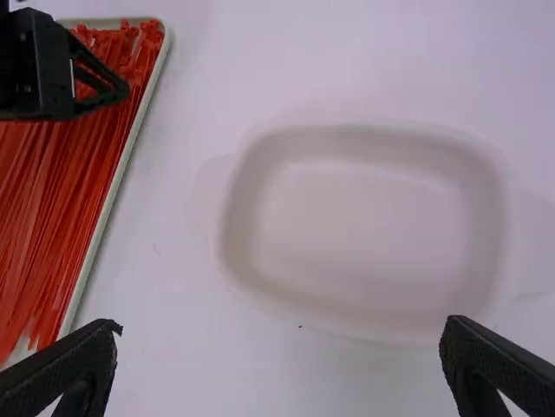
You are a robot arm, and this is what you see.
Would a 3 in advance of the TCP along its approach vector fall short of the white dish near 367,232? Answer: yes
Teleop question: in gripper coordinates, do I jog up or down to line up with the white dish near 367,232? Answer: down
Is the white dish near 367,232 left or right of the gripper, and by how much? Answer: right 0.065 m
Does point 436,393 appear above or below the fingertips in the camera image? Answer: below
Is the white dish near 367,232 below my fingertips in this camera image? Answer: no
